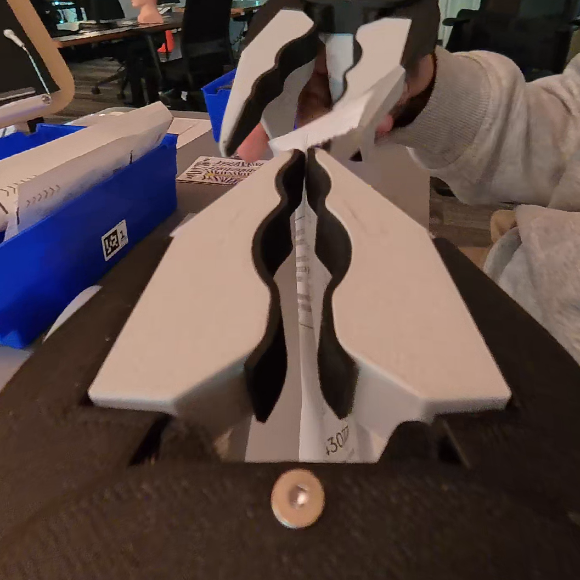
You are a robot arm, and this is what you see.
### How far is the white paper bag near column 301, row 275 away from the blue bin near column 36, row 241? Round it. Say it as you would aloud.
thirty centimetres

### So how far away from us is the blue bin near column 36, row 241 in this picture? Round it. Say it as you would aloud.
thirty-seven centimetres

### Straight-line distance, the spot at pixel column 551, row 147 to the spot at pixel column 65, row 159? Round it. Say it as you would aloud.
forty centimetres

### Depth-wise, which is further back, the white paper bag near column 301, row 275 or the spot at pixel column 551, row 147?
the spot at pixel column 551, row 147

